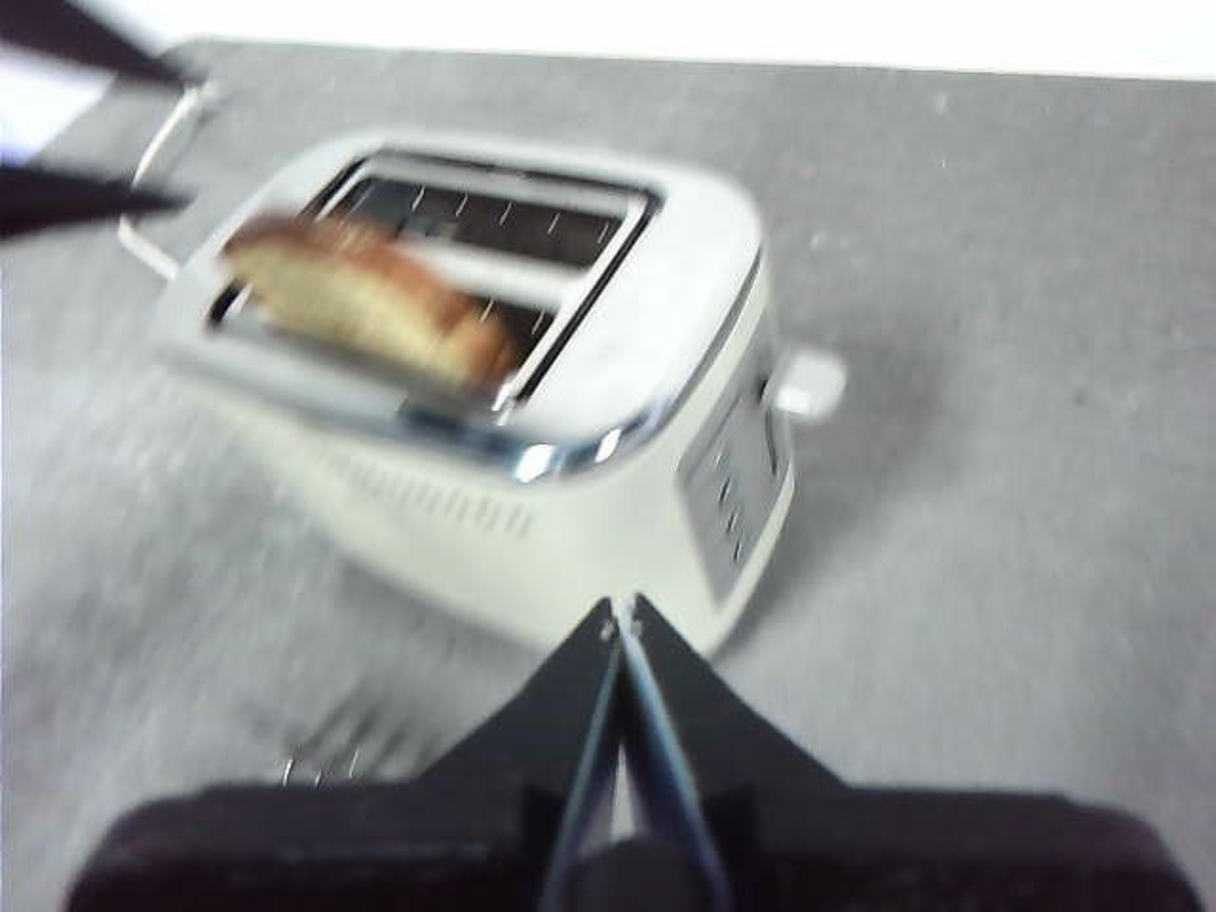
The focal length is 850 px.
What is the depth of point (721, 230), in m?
0.311
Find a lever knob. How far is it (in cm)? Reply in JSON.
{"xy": [808, 380], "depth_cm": 31.9}
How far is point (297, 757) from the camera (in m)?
0.420
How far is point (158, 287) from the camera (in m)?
0.694
